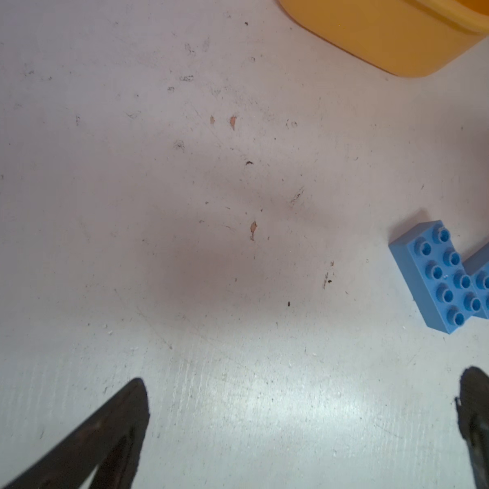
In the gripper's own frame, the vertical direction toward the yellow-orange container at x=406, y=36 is up.
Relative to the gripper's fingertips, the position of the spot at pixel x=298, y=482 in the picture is lower.
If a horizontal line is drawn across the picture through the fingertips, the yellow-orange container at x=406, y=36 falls above it.
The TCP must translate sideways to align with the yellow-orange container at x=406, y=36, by 3 inches to the right.
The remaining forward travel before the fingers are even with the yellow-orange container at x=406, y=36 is 5 inches.
